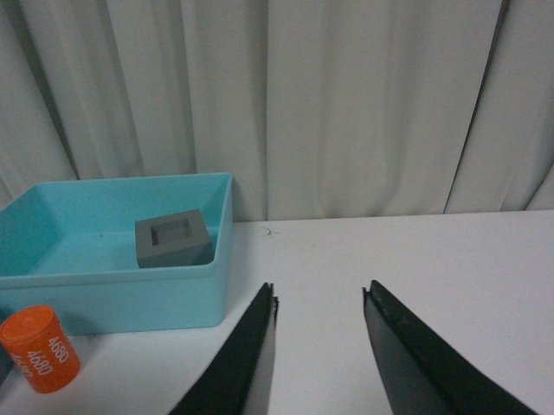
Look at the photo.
The distance from the camera to the spot at pixel [315, 62] is 46.0 cm.
The image puts the spot at pixel [205, 343] at a depth of 39.9 cm.
The distance from the camera to the cylinder near [39, 347] is 31.9 cm.
